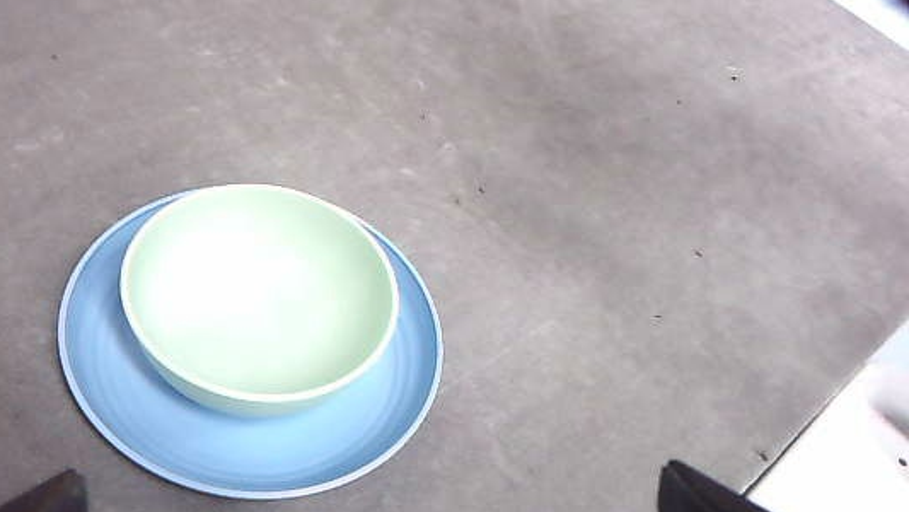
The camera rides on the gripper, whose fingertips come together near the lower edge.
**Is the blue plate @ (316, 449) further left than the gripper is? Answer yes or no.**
Yes

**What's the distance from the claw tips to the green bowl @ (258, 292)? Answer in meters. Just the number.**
0.332

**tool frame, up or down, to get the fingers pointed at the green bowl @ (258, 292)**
down

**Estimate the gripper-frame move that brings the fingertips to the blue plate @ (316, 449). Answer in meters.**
left by 0.032, then down by 0.140, then forward by 0.241

